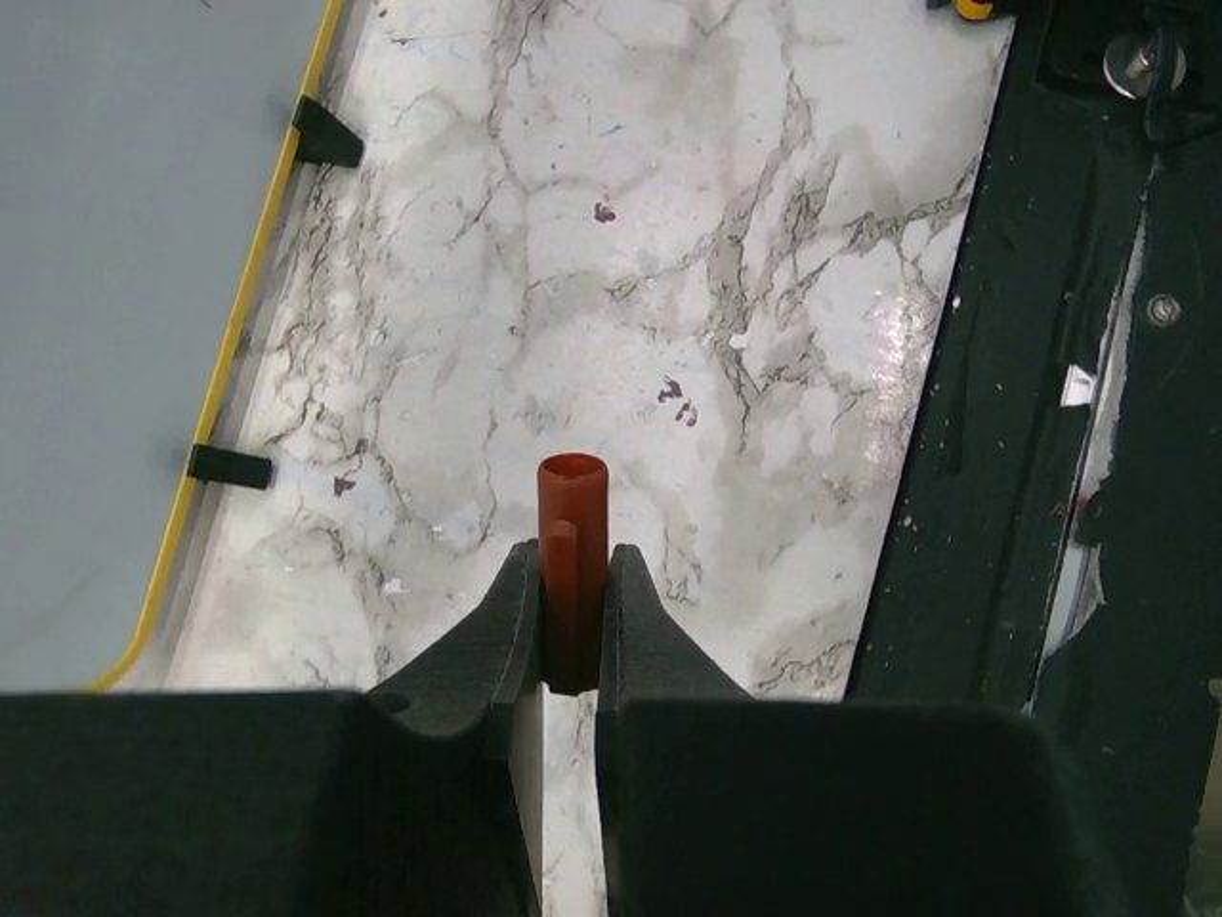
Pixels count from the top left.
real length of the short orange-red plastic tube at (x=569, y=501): 4.0 cm
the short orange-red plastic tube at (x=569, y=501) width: 1.0 cm
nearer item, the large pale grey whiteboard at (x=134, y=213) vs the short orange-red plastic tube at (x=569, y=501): the short orange-red plastic tube
